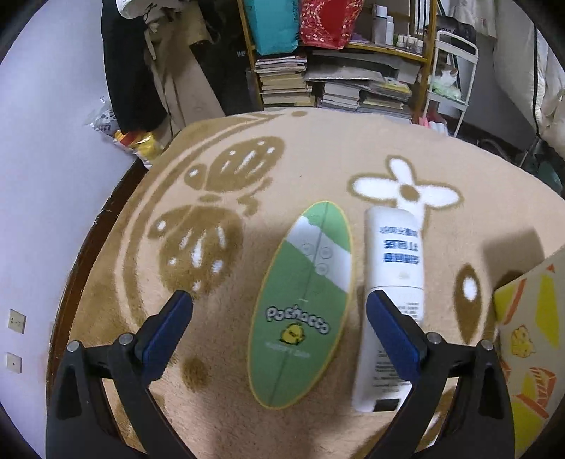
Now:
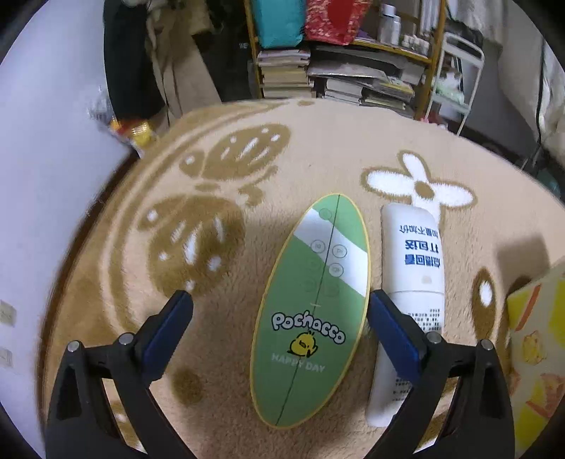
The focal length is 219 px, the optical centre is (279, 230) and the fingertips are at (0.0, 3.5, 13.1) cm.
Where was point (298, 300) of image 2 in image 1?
[288, 295]
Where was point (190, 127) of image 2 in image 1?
[193, 142]
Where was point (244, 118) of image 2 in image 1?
[242, 131]
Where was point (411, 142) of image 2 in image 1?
[399, 147]
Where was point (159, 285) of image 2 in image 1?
[169, 287]
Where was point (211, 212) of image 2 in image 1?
[214, 221]
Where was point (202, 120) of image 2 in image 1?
[203, 134]
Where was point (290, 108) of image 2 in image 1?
[285, 119]
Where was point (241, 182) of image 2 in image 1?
[239, 193]
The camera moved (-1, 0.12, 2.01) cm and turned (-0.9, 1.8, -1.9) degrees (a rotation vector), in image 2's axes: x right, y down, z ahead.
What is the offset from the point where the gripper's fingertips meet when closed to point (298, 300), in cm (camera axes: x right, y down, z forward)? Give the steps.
Same point in image 1: (288, 295)
Lens distortion: small
With the camera's turn undone = (288, 295) rotated by (0.9, -1.8, 1.9) degrees = (279, 291)
Disparity in x = 279 − 298 = -19 px
Pixels from centre = 279 − 279 = 0 px
Depth = (focal length × move right − pixels from centre × move ahead) / disparity = (219 × (-1) − 0 × 2.01) / (-19) = (-219 − 0) / (-19) = -219 / (-19) = 11.5 cm
Right of the camera ≈ 1.1 cm
Down from the camera ≈ 3.8 cm
Offset = (right, down, depth) − fingertips = (1.1, 3.8, 11.5) − (0.0, 3.5, 13.1) = (1.1, 0.3, -1.6) cm
Between the fingers? yes
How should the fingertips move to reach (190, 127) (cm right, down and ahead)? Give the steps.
Same point in image 1: (193, 142)
Lens distortion: too large to triangulate
Depth by eye ≈ 25.9 cm
Right of the camera ≈ -12.2 cm
Down from the camera ≈ -14.2 cm
Offset = (right, down, depth) − fingertips = (-12.2, -14.2, 25.9) − (0.0, 3.5, 13.1) = (-12.2, -17.7, 12.8) cm
Between the fingers? no
